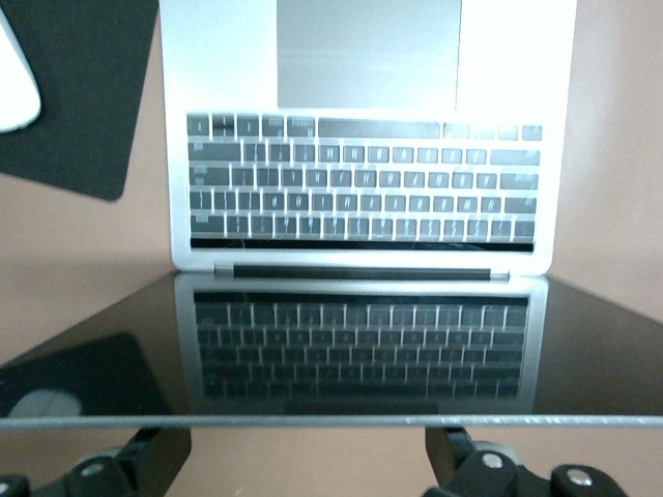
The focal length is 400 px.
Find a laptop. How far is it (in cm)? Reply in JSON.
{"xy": [369, 139], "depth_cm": 30.4}
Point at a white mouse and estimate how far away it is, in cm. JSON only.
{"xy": [19, 92], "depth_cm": 28.9}
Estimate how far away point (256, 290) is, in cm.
28.3
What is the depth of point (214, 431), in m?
0.345
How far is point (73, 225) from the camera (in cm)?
31.9
